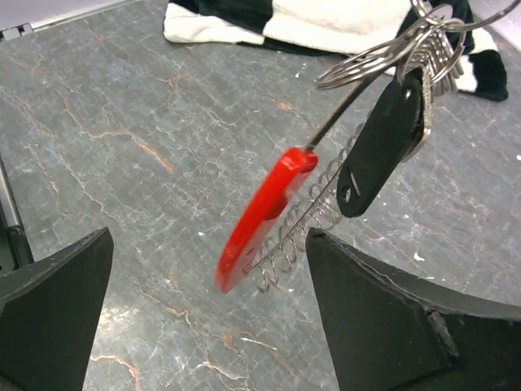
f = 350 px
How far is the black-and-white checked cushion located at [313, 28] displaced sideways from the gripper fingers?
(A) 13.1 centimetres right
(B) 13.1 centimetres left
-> A
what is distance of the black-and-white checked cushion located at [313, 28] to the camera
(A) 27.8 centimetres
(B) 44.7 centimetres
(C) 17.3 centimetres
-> B
